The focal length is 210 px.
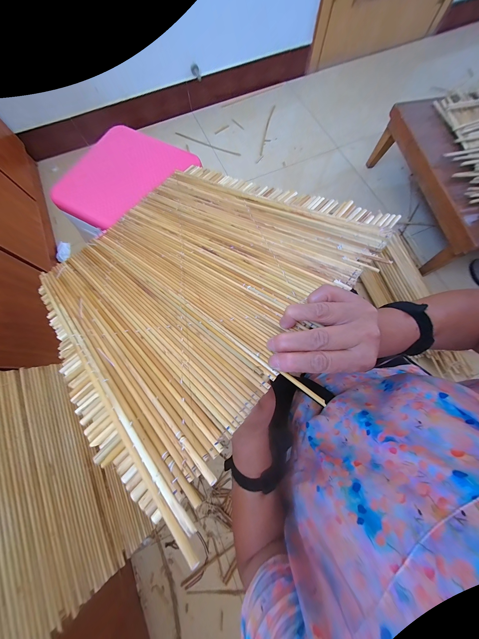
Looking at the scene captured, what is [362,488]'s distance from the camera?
0.691 ft

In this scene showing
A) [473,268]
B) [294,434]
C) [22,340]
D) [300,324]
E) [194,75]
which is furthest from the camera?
[194,75]

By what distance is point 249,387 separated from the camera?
179 mm

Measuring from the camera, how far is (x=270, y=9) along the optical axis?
1.009 meters

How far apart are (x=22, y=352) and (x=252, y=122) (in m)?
1.404

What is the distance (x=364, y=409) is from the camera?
0.927 ft

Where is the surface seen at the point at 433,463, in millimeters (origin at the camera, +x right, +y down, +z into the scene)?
(168, 125, 181)

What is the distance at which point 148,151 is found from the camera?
491 millimetres

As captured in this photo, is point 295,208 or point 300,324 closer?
point 300,324

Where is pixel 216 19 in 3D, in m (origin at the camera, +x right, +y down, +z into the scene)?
(-0.113, -1.483, 1.030)

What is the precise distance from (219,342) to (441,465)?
22.0cm

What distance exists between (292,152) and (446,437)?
50.73 inches

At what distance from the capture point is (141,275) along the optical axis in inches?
12.14

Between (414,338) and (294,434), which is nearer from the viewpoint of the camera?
(414,338)

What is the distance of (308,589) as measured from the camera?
20.9cm

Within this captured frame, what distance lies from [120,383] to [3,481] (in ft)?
1.307

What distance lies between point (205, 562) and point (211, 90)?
2.136 metres

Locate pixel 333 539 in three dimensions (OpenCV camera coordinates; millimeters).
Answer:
(91, 214, 203)

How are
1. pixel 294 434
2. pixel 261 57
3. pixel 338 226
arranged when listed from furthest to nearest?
pixel 261 57 → pixel 294 434 → pixel 338 226

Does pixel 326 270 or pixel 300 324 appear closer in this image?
pixel 300 324

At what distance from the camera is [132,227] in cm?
39.5

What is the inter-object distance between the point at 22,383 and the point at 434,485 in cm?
68.2

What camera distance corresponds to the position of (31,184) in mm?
913
